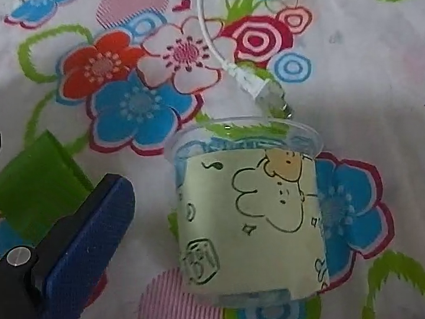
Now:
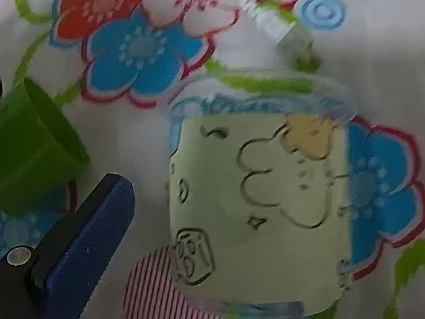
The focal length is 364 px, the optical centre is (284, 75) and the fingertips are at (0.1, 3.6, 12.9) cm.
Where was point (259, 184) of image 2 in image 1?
[249, 201]
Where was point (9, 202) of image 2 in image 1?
[30, 235]
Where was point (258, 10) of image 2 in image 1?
[238, 70]
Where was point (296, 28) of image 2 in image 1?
[270, 83]
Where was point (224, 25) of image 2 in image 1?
[209, 83]
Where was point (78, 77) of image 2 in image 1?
[85, 130]
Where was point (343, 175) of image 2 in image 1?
[314, 194]
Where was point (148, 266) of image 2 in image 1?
[158, 286]
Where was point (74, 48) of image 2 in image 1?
[79, 105]
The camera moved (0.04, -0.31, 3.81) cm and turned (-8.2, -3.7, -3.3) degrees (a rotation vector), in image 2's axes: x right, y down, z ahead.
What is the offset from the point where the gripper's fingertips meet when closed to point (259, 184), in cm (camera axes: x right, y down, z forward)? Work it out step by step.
Same point in image 1: (249, 201)
Lens distortion: too large to triangulate
Depth ≈ 9.9 cm
Right of the camera = (x − centre x) × depth ÷ focal length = (259 − 284) × 9.9 ÷ 364 = -0.7 cm
Down from the camera = (y − centre y) × depth ÷ focal length = (184 − 75) × 9.9 ÷ 364 = 3.0 cm
From the fingertips = (right, down, depth) − fingertips = (-0.7, 3.0, 9.9) − (0.1, 3.6, 12.9) = (-0.8, -0.6, -3.0) cm
Between the fingers? maybe
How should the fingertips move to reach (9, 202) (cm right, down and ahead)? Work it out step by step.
Same point in image 1: (30, 235)
Lens distortion: too large to triangulate
Depth ≈ 12.0 cm
Right of the camera ≈ -12.2 cm
Down from the camera ≈ 5.6 cm
From the fingertips = (right, down, depth) − fingertips = (-12.2, 5.6, 12.0) − (0.1, 3.6, 12.9) = (-12.3, 2.0, -0.9) cm
Between the fingers? no
